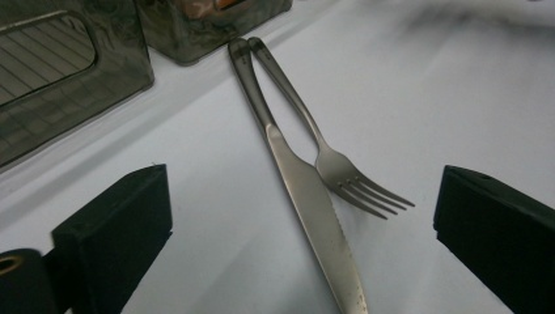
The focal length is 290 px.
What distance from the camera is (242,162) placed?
16.8cm

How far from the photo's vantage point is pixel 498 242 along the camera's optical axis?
6.6 cm

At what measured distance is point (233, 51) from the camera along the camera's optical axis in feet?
0.750

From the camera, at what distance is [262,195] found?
0.155 meters

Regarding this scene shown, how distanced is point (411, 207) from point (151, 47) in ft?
0.729

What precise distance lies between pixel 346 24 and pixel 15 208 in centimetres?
29.8

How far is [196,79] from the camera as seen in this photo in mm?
212

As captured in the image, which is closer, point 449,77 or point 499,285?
point 499,285

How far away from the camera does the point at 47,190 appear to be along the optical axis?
5.72 inches

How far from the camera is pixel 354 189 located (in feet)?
0.518

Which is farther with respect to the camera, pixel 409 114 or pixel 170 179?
pixel 409 114

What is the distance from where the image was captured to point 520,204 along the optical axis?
0.064m

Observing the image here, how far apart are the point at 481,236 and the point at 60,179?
184mm

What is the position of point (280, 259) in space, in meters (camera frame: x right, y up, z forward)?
(0.001, -0.048, 0.134)

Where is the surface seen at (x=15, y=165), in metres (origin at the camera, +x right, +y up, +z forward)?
(-0.141, -0.004, 0.151)

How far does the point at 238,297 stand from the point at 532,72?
323 millimetres

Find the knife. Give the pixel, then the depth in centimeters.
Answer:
(308, 196), 15.2 centimeters

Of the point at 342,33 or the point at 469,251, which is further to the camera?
the point at 342,33
